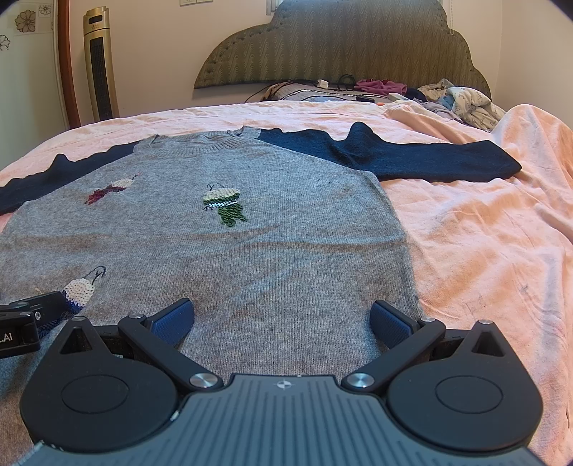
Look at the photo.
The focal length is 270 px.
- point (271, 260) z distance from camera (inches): 7
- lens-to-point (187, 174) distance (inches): 11
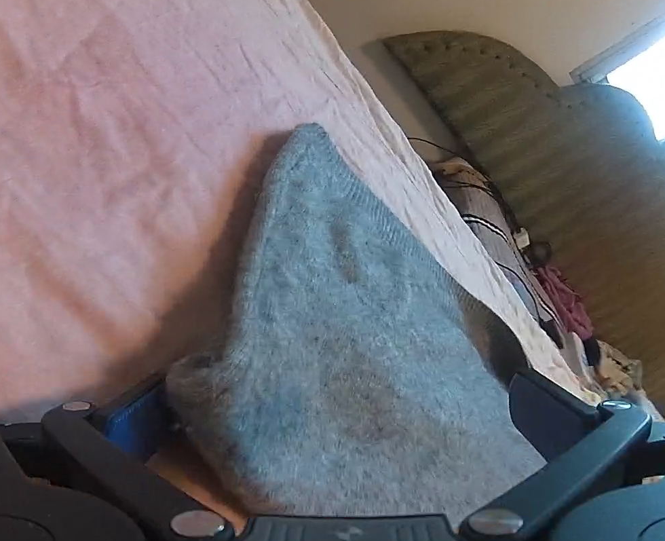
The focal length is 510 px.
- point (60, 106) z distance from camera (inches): 6
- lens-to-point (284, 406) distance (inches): 6
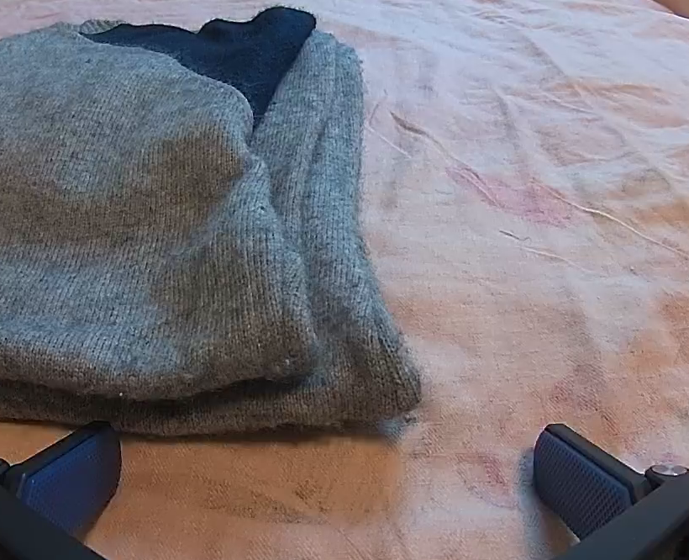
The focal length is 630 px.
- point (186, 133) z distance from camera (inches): 8
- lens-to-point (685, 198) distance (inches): 9
